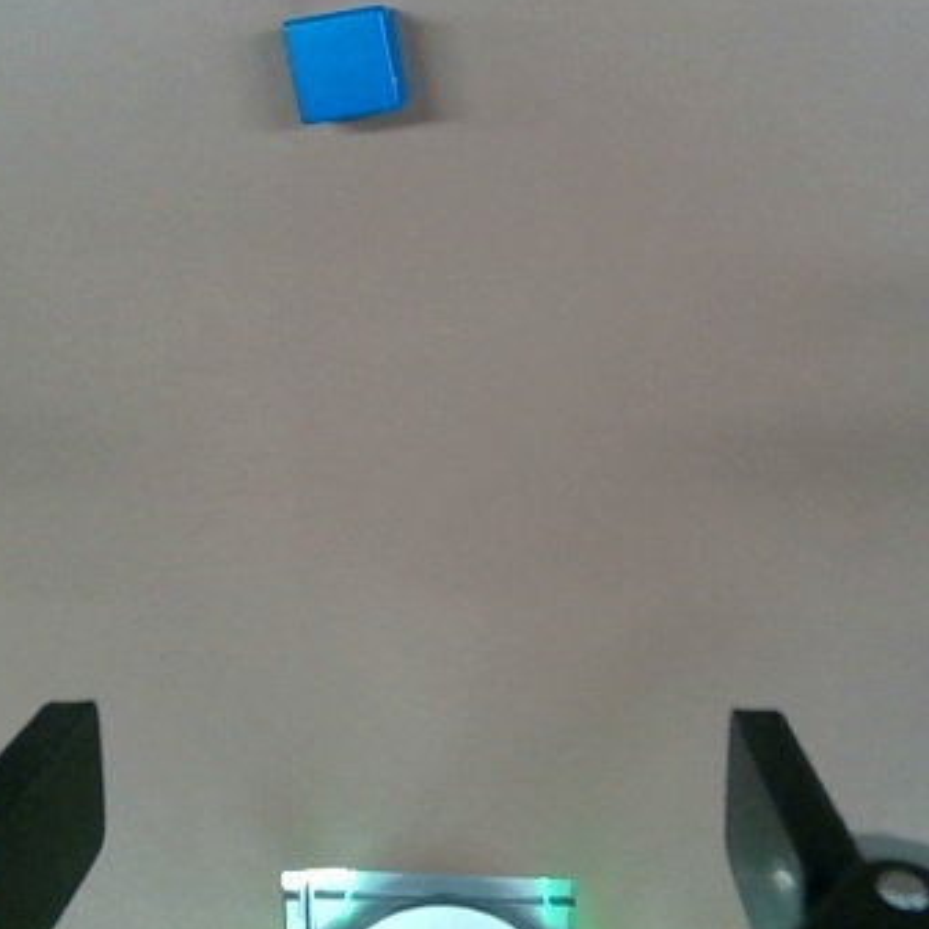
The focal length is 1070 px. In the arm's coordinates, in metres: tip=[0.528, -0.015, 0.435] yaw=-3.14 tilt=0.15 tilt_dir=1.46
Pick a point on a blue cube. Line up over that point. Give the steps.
Blue cube: at (345, 67)
Spot straight below the gripper: (483, 242)
Error right in the image ~ -0.065 m
Error up in the image ~ 0.095 m
Image right, in the arm's axes = (cos(yaw), sin(yaw)) = (cos(-3.14), sin(-3.14)) = (-1.000, -0.002)
Image up, in the arm's axes = (-sin(yaw), cos(yaw)) = (0.002, -1.000)
Move = error right * image right + error up * image up = -0.065 * (-1.000, -0.002) + 0.095 * (0.002, -1.000) = (0.065, -0.095) m
Target = tip + move = (0.528, -0.015) + (0.065, -0.095) = (0.593, -0.110) m
Length of the move = sqrt(0.065**2 + (-0.095)**2) = 0.115 m
Lined up to begin with (within 0.02 m)? 0.115 >= 0.02, so no
